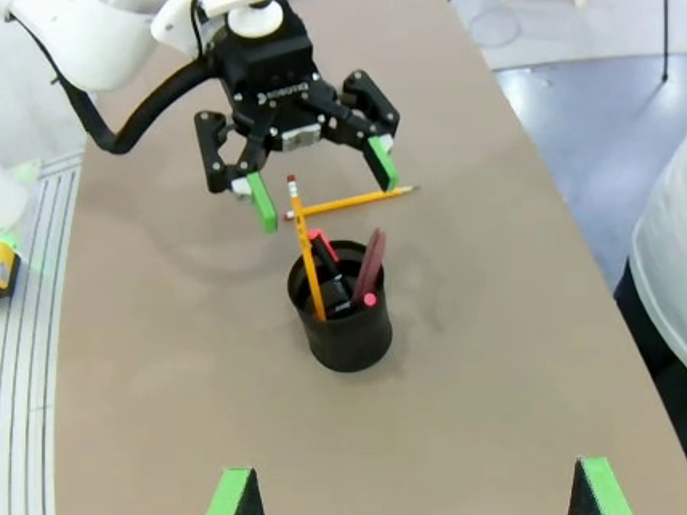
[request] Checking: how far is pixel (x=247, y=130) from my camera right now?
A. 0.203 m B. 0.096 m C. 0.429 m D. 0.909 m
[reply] C
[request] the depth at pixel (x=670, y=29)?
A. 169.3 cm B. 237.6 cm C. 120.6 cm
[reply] B
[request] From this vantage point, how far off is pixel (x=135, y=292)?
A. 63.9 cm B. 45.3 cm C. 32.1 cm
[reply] A
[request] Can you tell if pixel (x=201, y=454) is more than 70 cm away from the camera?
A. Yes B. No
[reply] B
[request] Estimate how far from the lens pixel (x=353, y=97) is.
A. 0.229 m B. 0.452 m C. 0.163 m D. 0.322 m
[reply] B
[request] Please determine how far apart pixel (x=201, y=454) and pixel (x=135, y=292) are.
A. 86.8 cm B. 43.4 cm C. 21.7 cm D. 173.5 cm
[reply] C
